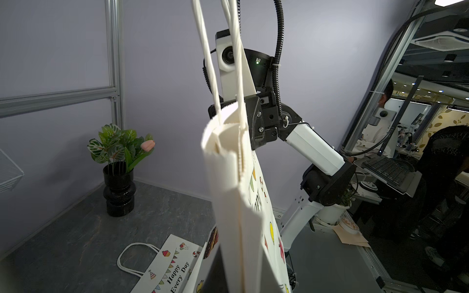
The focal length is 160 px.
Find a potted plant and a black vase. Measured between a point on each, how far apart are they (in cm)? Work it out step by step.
Potted plant: at (121, 150), depth ≈ 57.7 cm
Black vase: at (119, 189), depth ≈ 59.7 cm
Offset in the image plane ≈ 13.8 cm
Depth offset = 59.7 − 57.7 = 2.0 cm
Straight-line distance = √(offset in the image plane² + depth offset²) = √(13.8² + 2.0²) = 13.9 cm
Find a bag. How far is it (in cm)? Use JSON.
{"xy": [165, 277], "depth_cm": 49.5}
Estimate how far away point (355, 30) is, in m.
0.575
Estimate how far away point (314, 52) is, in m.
0.607
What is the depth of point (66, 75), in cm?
52.4
